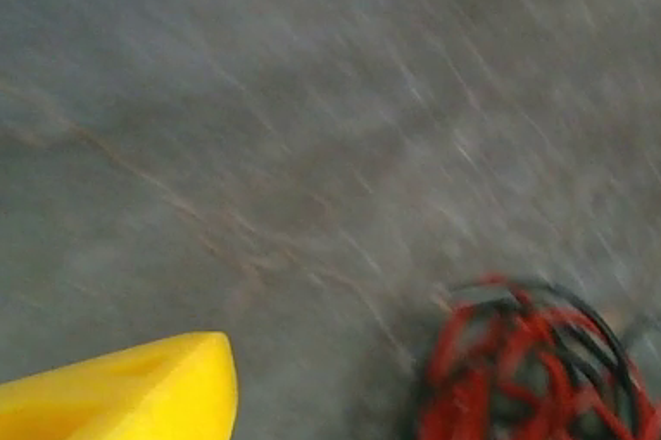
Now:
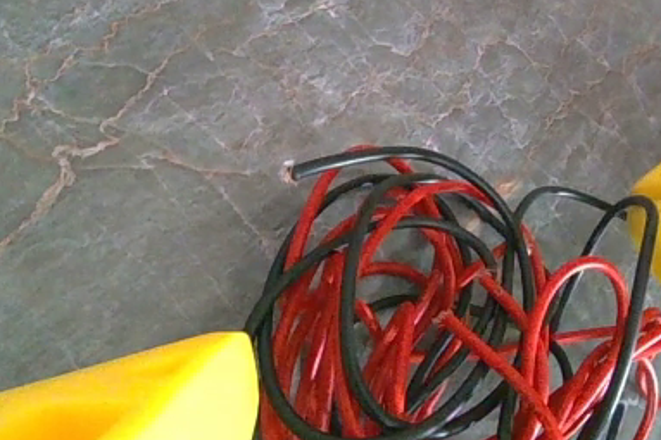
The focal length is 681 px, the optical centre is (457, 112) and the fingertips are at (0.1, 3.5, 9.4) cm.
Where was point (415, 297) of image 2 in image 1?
[531, 417]
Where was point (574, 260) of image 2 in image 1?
out of view
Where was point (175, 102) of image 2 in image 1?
[339, 226]
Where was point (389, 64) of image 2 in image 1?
[511, 201]
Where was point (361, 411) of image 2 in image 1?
out of view
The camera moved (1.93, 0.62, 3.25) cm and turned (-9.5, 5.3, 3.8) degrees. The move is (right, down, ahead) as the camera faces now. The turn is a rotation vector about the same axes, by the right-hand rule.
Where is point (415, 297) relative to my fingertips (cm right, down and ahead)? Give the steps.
In image 1: (531, 417)
Lens distortion: small
Corrected for the turn = (531, 417) rotated by (9.5, -5.3, -3.8) degrees = (480, 285)
Disparity in x = 480 - 415 = 65 px
Pixels from centre = 480 - 457 = 23 px
Depth = (focal length × move right - pixels from centre × move ahead) / disparity = (681 × 1.93 - 23 × 3.25) / 65 = (1314.33 - 74.75) / 65 = 1239.58 / 65 = 19.1 cm
Right of the camera = (x - centre x) × depth / focal length = (415 - 457) × 19.1 / 681 = -1.2 cm
Down from the camera = (y - centre y) × depth / focal length = (297 - 112) × 19.1 / 681 = 5.2 cm
From the fingertips = (right, down, depth) - fingertips = (-1.2, 5.2, 19.1) - (0.1, 3.5, 9.4) = (-1.3, 1.7, 9.7) cm
If I closed now, would that point be between the fingertips? no
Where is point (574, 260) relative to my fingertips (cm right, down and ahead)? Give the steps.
In image 1: out of view, so can't triangulate
Depth by eye ≈ 17.9 cm
Right of the camera = (x - centre x) × depth / focal length = (574 - 457) × 17.9 / 681 = 3.1 cm
Down from the camera = (y - centre y) × depth / focal length = (260 - 112) × 17.9 / 681 = 3.9 cm
From the fingertips = (right, down, depth) - fingertips = (3.1, 3.9, 17.9) - (0.1, 3.5, 9.4) = (3.0, 0.4, 8.5) cm
If I closed now, would that point be between the fingertips? no
